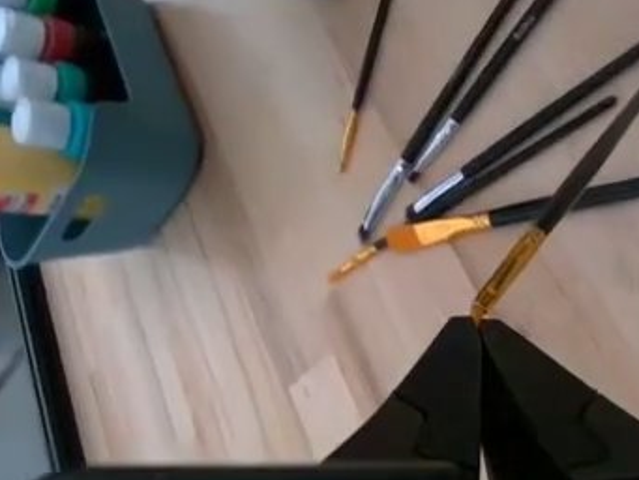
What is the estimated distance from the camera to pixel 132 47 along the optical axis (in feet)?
1.374

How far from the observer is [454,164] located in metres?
0.271

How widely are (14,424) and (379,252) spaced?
304.1 cm

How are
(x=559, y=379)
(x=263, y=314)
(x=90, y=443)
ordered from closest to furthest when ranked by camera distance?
(x=559, y=379) → (x=263, y=314) → (x=90, y=443)

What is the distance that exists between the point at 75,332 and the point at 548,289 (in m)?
0.426

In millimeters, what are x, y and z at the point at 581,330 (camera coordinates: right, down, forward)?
(101, 35, 222)

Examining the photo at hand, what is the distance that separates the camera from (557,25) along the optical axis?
0.779 ft

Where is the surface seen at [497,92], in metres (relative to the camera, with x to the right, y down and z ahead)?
(0.077, -0.064, 0.256)

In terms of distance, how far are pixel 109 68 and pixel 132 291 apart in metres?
0.159

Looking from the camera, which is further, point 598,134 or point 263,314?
point 263,314

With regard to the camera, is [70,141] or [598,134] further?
[70,141]

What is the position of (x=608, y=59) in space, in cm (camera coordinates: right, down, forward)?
(11.1, -7.0, 22.0)

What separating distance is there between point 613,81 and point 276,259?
8.20 inches

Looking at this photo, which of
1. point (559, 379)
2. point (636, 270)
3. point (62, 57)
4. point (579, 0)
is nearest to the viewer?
point (559, 379)

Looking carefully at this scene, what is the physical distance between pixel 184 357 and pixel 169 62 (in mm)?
202

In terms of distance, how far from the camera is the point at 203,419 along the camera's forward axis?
0.401 metres

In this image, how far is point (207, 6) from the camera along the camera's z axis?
42.8cm

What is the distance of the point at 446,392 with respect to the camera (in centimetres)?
7.4

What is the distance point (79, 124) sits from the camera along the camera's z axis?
0.374 meters

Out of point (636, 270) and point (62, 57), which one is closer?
point (636, 270)

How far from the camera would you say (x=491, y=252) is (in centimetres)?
25.3

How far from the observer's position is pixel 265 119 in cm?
37.4

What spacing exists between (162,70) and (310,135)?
0.465ft
